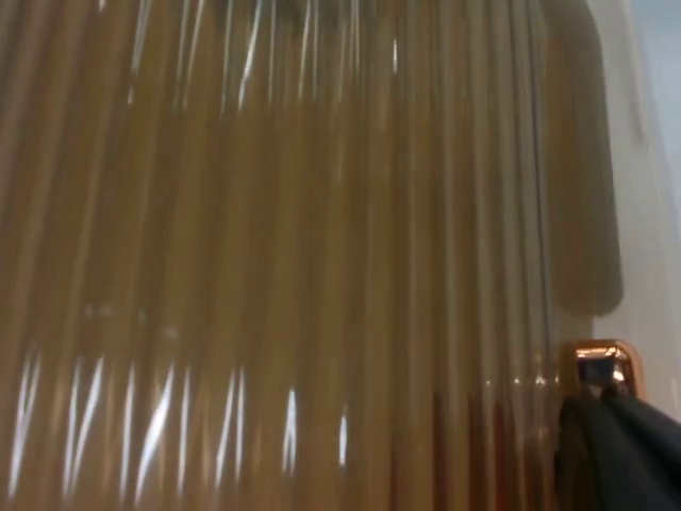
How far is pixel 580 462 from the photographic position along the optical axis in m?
0.105

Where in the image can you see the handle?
(599, 368)

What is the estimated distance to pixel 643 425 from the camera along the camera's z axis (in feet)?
0.341

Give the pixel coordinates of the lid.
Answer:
[297, 256]

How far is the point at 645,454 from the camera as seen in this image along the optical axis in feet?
0.316
